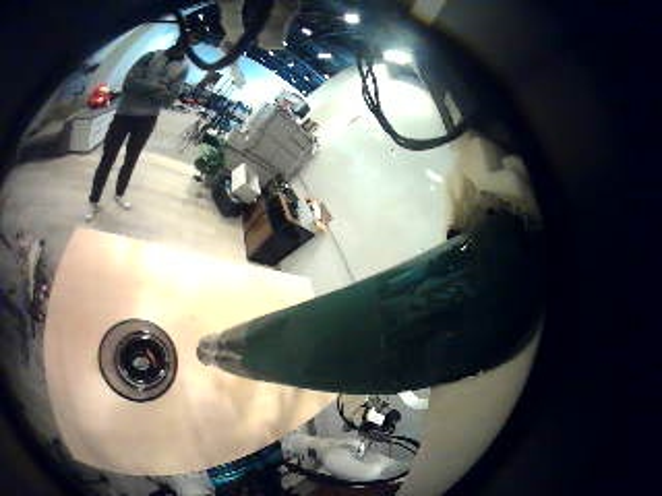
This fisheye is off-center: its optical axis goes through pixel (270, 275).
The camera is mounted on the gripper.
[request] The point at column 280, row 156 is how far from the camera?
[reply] 172.1 cm.
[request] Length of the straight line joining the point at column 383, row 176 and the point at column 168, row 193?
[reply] 227.0 cm.
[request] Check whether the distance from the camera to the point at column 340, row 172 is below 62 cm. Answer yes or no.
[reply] No.
